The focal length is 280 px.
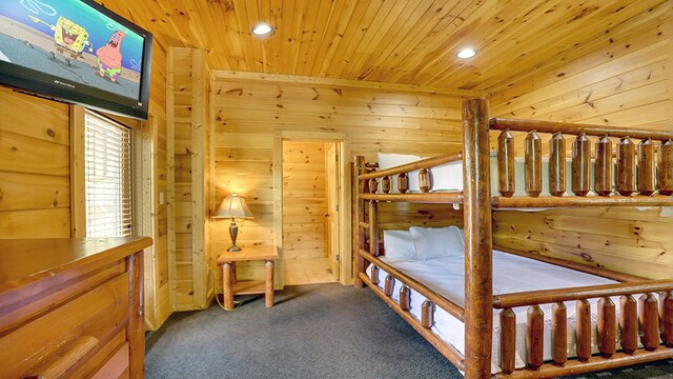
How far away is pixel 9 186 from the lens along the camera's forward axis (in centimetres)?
110

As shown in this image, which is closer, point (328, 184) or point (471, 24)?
point (471, 24)

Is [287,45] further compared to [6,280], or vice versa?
[287,45]

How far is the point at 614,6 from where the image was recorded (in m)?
2.07

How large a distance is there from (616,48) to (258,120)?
3.34 meters

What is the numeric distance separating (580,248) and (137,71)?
3.66 m

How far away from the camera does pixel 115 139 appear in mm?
2098

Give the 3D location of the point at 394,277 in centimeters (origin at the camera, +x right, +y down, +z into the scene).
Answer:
(45, 68, 218)

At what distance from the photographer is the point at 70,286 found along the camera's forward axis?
599 millimetres

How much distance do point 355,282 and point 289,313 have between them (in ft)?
3.04

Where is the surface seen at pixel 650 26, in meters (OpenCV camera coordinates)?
(2.35, -1.22, 2.12)

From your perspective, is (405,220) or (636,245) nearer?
(636,245)

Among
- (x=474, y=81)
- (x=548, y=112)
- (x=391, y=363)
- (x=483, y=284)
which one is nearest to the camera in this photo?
(x=483, y=284)

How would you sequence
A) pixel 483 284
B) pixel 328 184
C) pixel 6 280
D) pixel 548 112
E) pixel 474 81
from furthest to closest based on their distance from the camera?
pixel 328 184, pixel 474 81, pixel 548 112, pixel 483 284, pixel 6 280

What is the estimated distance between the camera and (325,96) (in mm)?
3369

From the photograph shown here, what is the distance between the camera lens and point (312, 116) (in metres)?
3.34

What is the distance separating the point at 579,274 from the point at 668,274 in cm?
49

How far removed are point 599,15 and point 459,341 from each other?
8.59ft

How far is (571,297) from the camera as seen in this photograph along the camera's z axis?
4.55 feet

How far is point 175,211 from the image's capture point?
105 inches

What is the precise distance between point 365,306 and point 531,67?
3086 millimetres

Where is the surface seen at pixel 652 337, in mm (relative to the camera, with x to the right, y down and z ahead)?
(1657, 775, 1482)

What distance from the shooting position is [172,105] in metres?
2.65
